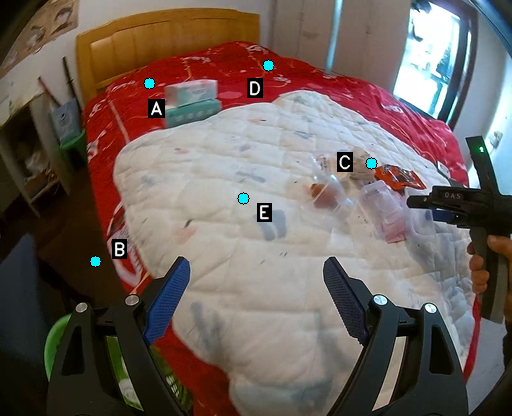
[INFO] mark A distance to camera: 0.834 meters.
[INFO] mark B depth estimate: 0.689 meters.
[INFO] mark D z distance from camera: 1.215 meters.
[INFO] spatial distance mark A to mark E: 1.082 meters.
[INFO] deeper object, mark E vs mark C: Mark C.
